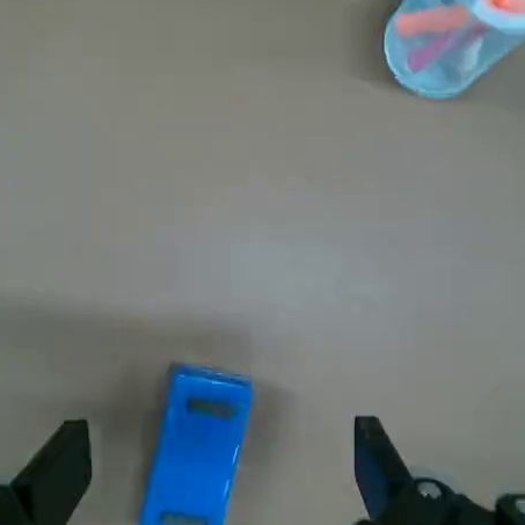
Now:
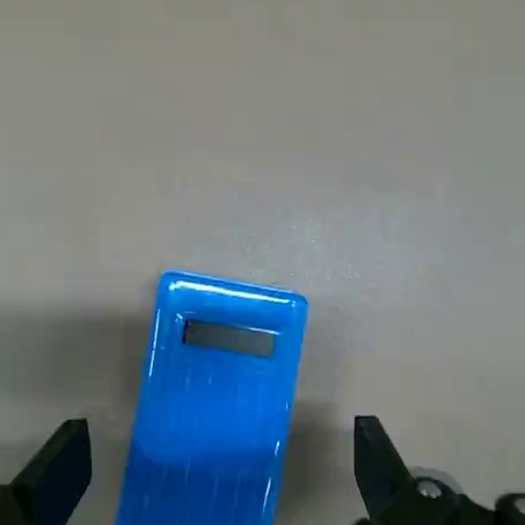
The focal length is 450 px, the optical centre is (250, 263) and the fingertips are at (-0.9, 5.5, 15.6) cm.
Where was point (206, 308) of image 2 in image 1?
[199, 391]
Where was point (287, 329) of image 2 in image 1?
[242, 403]
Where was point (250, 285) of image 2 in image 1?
[224, 378]
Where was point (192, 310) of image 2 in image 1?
[192, 391]
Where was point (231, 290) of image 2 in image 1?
[213, 380]
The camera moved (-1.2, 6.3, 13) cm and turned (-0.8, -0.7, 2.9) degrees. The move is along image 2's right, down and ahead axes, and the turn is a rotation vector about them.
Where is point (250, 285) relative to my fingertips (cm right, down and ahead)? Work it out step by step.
In image 1: (224, 378)
Lens distortion: small
Corrected for the turn = (224, 378) rotated by (0.8, 0.7, -2.9) degrees = (235, 372)
Parallax in y = 372 - 285 = 87 px
Pixels from centre = 372 - 263 = 109 px
Depth = (focal length × move down - pixels from centre × move ahead) / parallax = (450 × 6.3 - 109 × 13) / 87 = (2835 - 1417) / 87 = 1418 / 87 = 16.3 cm
Right of the camera = (x - centre x) × depth / focal length = (250 - 250) × 16.3 / 450 = 0.0 cm
Down from the camera = (y - centre y) × depth / focal length = (285 - 263) × 16.3 / 450 = 0.8 cm
Offset = (right, down, depth) - fingertips = (0.0, 0.8, 16.3) - (-0.9, 5.5, 15.6) = (0.9, -4.7, 0.7) cm
Would the fingertips close on that exact spot? no
